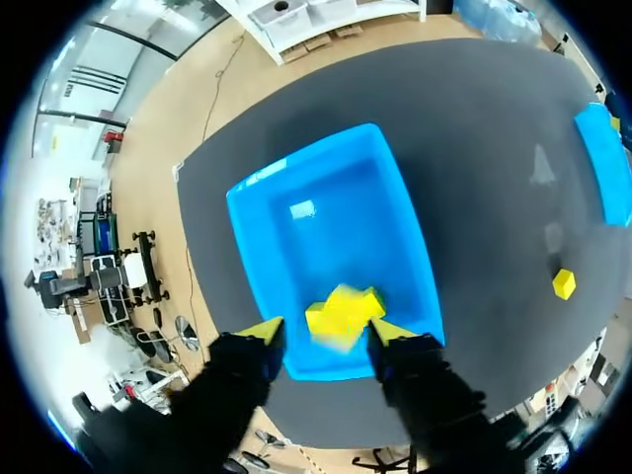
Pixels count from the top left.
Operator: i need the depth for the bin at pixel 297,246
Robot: 262 mm
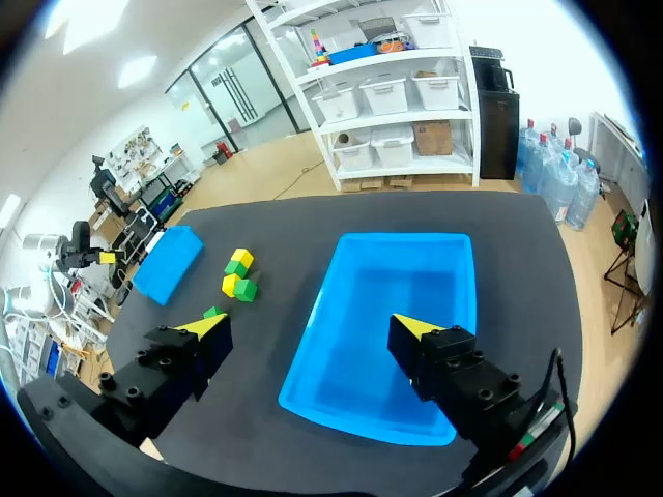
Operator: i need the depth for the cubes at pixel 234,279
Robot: 388 mm
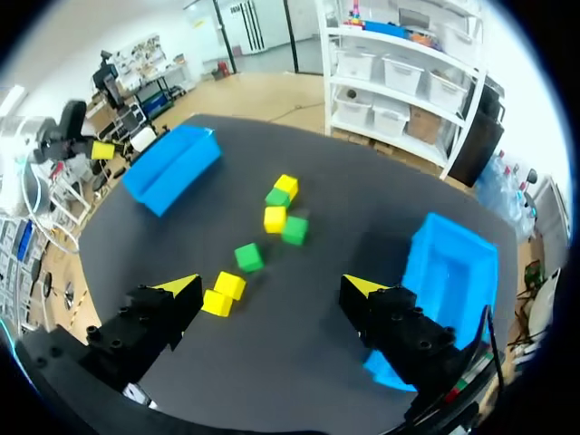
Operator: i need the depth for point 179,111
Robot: 2733 mm
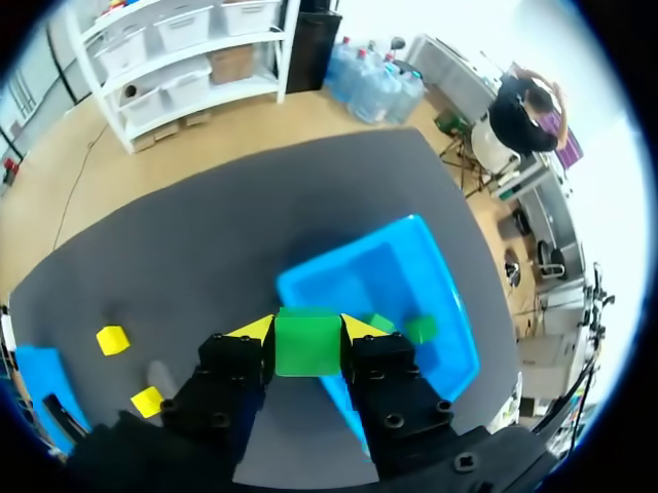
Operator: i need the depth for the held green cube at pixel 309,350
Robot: 107 mm
